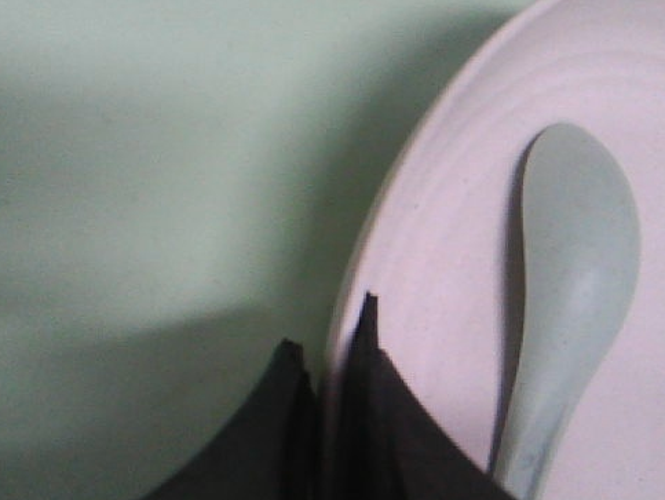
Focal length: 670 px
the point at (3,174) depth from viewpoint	12.8 centimeters
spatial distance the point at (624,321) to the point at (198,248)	11.9 centimeters
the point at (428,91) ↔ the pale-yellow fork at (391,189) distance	not in this picture
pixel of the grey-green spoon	(572,274)
